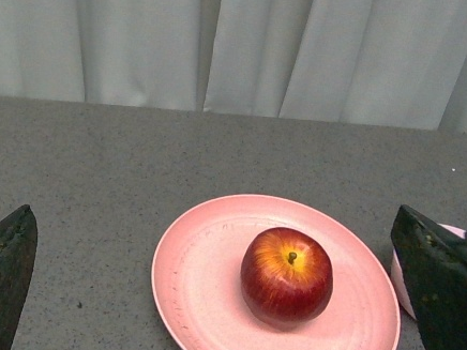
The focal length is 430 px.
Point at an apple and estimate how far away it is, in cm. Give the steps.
Location: (286, 271)
Opposite edges: (286, 227), (286, 329)
Apparent size = 329 - 227 = 102 px
Physical size ≈ 8.4 cm
Distance = focal length * physical size / apparent size = 430 * 8.4 / 102 = 35.4 cm
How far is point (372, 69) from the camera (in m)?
0.655
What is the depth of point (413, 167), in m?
0.614
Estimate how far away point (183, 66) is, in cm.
67.8
